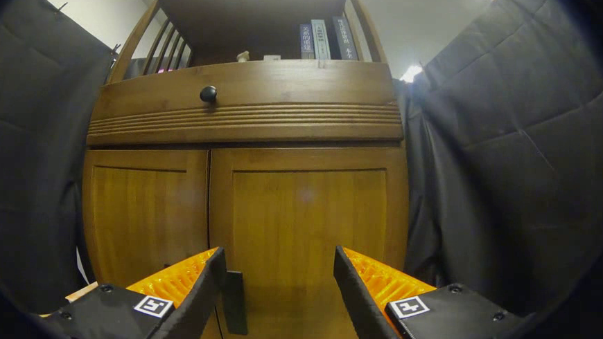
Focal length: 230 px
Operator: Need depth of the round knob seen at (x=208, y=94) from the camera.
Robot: The round knob seen at (x=208, y=94) sits about 0.283 metres away.
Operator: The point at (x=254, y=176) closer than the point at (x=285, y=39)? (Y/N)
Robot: Y
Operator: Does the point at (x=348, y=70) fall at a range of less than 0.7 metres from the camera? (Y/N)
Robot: Y
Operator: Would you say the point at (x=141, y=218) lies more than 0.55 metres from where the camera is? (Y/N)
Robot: N
